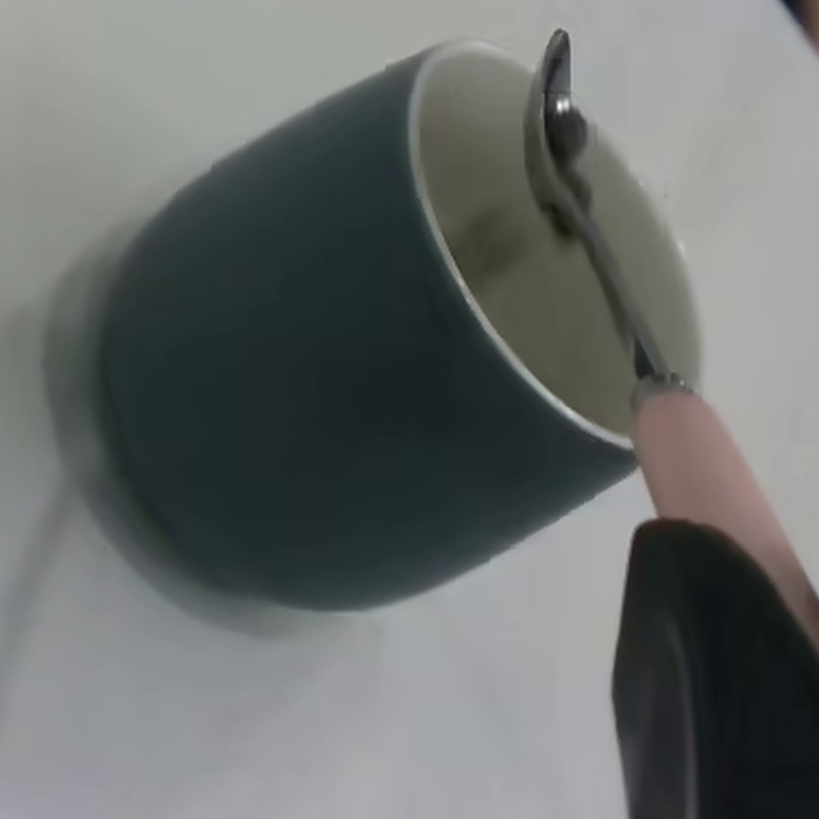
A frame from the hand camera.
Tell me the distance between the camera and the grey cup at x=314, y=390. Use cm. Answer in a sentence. From the viewpoint of this photo, the grey cup at x=314, y=390 is 21.8 cm away.
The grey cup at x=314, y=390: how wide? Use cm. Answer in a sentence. The width across the grey cup at x=314, y=390 works out to 9.6 cm.
